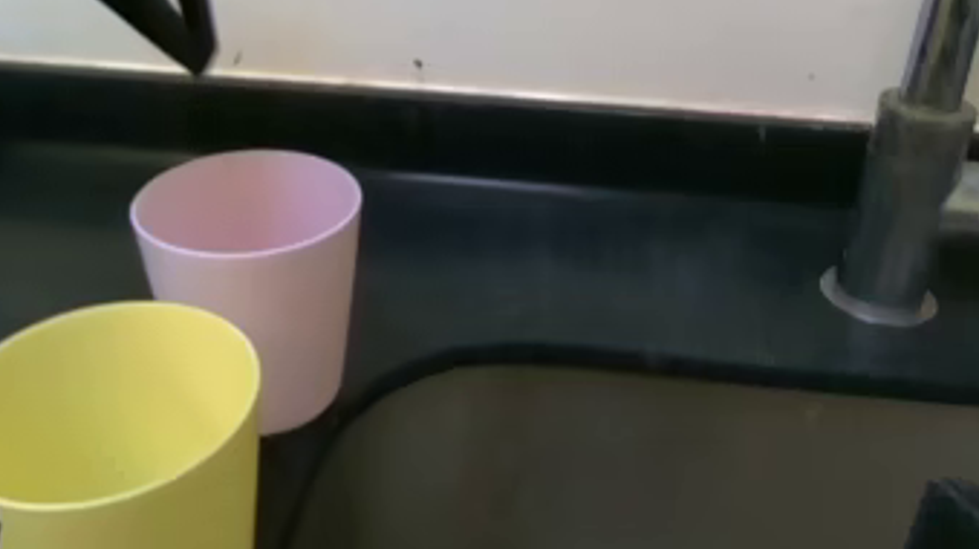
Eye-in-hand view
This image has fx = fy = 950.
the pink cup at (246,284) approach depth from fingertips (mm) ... 167
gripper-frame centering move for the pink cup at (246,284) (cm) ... left 6.5, down 8.8
